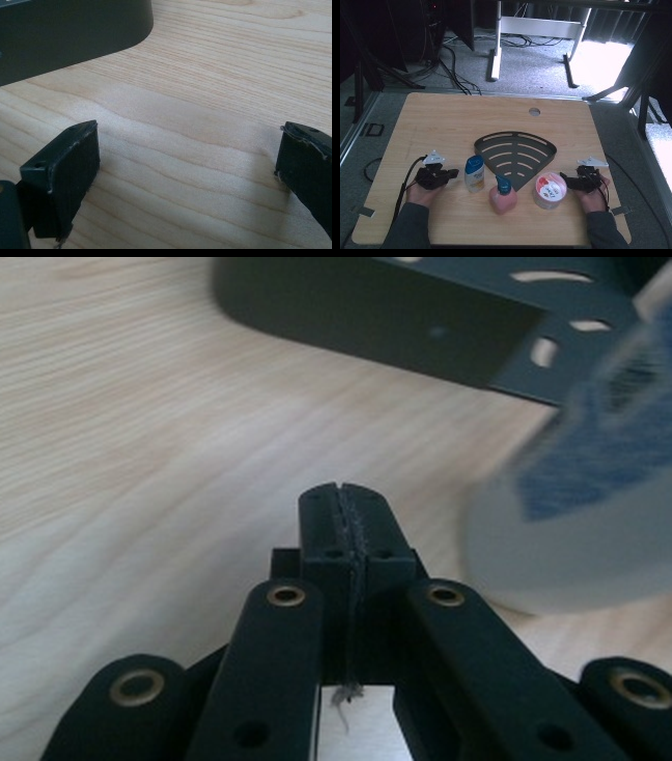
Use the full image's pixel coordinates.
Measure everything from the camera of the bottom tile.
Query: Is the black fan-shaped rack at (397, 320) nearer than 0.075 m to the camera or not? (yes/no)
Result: No
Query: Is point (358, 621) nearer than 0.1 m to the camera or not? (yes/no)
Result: Yes
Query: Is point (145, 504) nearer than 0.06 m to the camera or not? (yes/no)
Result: No
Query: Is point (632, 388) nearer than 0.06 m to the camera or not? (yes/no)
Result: No
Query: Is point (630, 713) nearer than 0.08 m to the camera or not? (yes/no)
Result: Yes
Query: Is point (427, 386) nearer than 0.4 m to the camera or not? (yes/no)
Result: Yes
